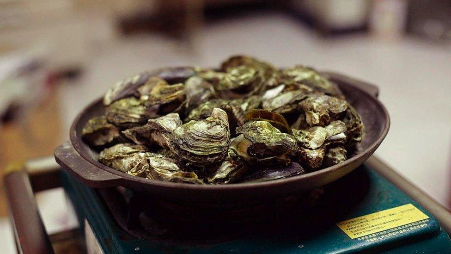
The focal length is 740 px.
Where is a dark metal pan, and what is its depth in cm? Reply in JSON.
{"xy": [228, 193], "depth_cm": 62.6}
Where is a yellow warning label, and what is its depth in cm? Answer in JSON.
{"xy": [381, 221], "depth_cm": 69.4}
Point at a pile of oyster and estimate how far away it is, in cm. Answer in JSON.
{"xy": [223, 123], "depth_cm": 69.3}
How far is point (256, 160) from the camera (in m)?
0.673
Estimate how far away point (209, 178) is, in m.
0.670
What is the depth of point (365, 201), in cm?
72.7
